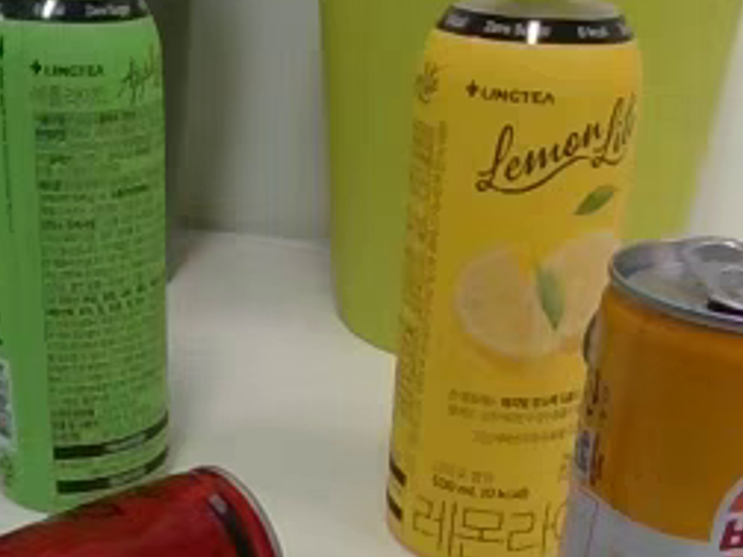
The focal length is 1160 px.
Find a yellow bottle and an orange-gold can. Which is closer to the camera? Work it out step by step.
Yellow bottle: at (526, 116), depth: about 30.2 cm
Orange-gold can: at (717, 431), depth: about 21.1 cm
Depths: 21.1 < 30.2
Answer: orange-gold can
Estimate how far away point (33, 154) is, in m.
0.34
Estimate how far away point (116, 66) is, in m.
0.34
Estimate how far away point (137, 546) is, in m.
0.29
